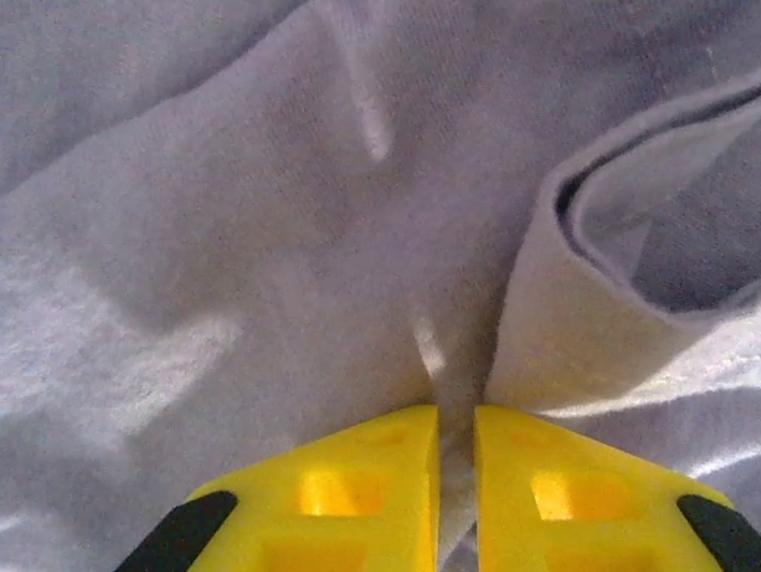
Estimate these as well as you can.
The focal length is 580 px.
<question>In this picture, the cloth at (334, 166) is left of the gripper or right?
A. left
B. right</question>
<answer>A.</answer>
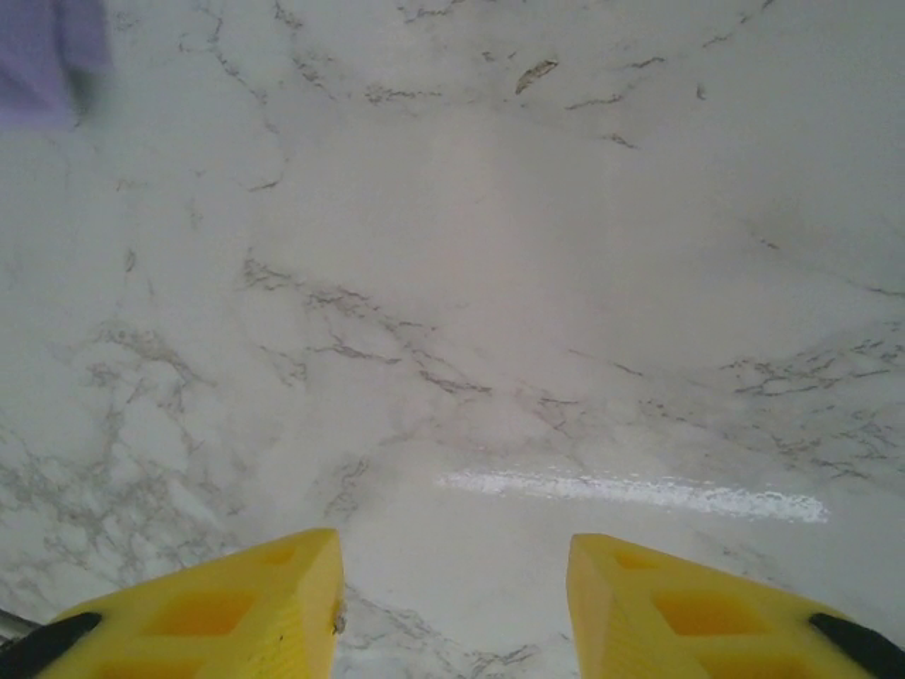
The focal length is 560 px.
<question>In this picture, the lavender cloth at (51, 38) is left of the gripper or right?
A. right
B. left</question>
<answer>B.</answer>
